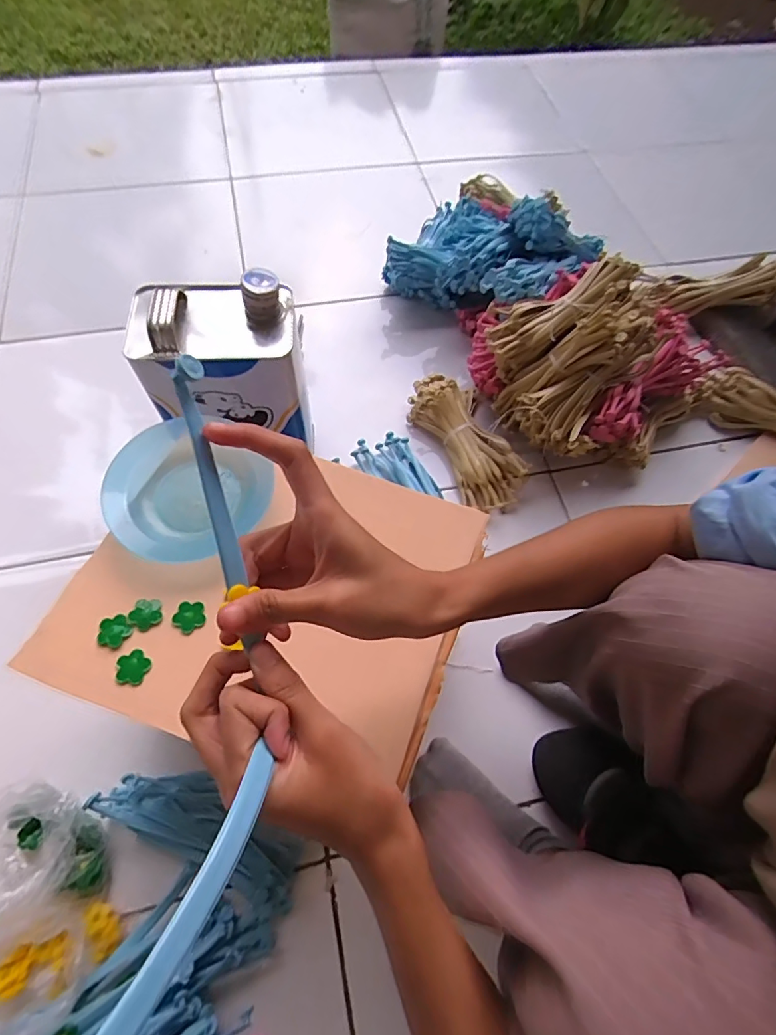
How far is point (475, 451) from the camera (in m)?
0.698
